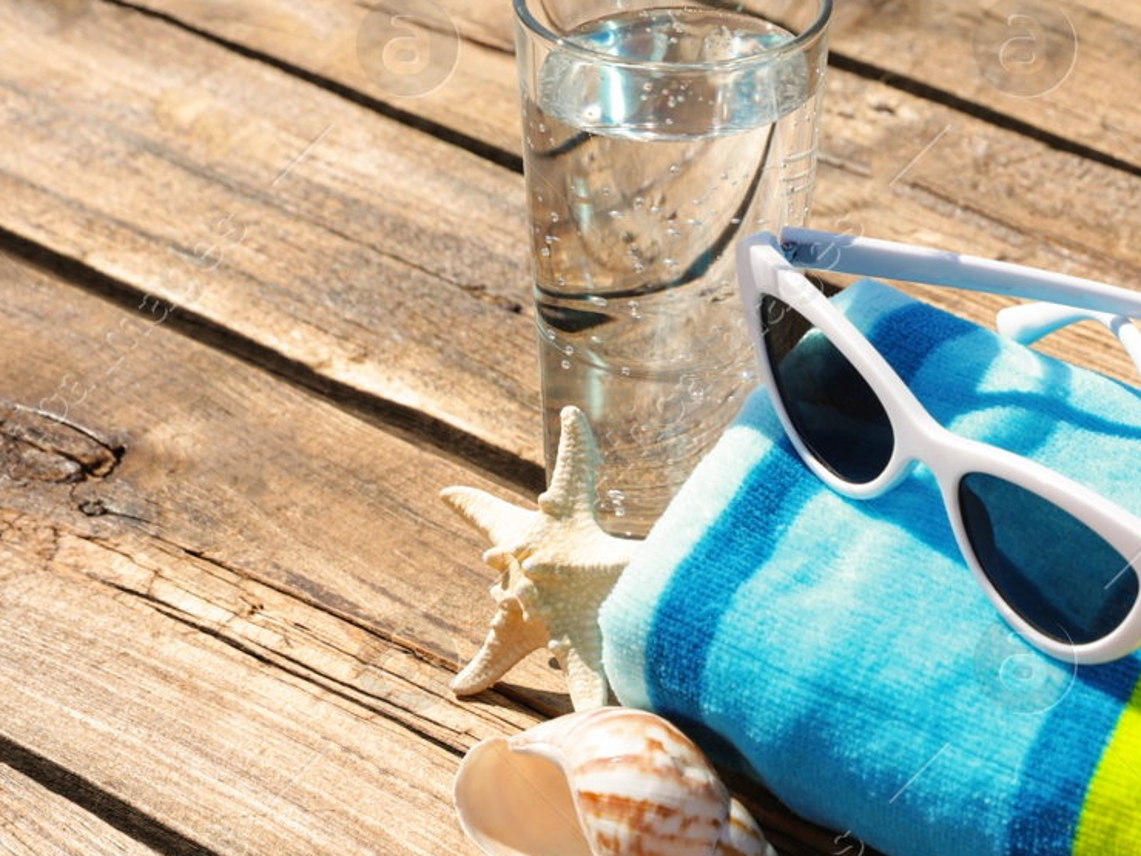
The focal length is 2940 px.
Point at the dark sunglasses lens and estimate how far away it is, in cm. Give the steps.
Location: (1046, 560)
Edge pixels: (958, 483), (1118, 626)
Span in pixels = sqrt((1118 - 958)**2 + (626 - 483)**2) = 215 px
Physical span ~ 4.5 cm
Depth = focal length * physical span / span in pixels = 2940 * 4.5 / 215 = 61.5 cm
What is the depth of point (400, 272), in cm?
83.9
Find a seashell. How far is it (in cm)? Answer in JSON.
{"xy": [617, 812], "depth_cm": 63.0}
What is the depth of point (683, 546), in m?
0.65
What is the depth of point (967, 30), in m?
0.95
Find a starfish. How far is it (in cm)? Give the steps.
Location: (548, 572)
Edge pixels: (568, 407), (572, 708)
Span in pixels = sqrt((572 - 568)**2 + (708 - 407)**2) = 301 px
Physical span ~ 7.0 cm
Depth = focal length * physical span / span in pixels = 2940 * 7.0 / 301 = 68.4 cm
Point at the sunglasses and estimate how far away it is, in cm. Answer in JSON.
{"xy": [996, 491], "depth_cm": 62.8}
